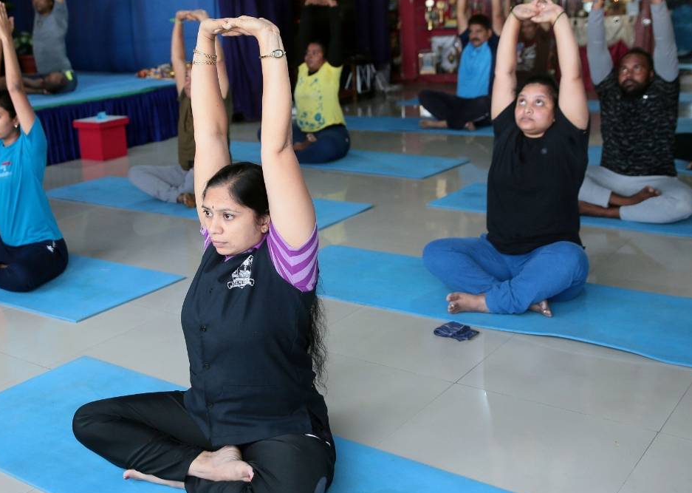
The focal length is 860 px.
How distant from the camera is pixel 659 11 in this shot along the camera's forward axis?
3958 millimetres

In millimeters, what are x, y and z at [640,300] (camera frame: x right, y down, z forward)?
(1086, 199, 3174)

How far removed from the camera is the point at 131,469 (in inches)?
83.1

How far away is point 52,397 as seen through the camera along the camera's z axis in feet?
8.55

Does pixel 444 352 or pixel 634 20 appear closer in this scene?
pixel 444 352

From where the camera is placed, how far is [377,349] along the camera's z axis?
288 centimetres

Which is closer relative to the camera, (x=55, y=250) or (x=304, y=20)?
(x=55, y=250)

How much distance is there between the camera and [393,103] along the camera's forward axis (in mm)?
8520

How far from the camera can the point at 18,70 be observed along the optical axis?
3.48 m

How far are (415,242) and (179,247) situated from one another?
1136 millimetres

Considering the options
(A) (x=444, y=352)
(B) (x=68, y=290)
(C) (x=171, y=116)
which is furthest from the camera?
(C) (x=171, y=116)

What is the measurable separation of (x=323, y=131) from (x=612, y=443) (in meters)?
3.98

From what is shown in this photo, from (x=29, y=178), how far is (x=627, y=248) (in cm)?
259

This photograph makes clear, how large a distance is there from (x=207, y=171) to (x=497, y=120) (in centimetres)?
140

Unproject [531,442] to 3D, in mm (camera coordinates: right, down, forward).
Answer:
(484, 511, 2253)

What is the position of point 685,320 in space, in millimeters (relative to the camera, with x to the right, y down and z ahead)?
(1178, 256, 2988)

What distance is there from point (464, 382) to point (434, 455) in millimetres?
435

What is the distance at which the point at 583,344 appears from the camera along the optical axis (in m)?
2.82

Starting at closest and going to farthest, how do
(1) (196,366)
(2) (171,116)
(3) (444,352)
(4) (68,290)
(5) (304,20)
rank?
(1) (196,366), (3) (444,352), (4) (68,290), (5) (304,20), (2) (171,116)

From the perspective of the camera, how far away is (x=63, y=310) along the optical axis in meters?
3.32

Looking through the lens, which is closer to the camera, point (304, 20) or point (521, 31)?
point (304, 20)

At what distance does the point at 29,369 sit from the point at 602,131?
3.00 metres

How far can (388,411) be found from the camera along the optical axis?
8.06ft
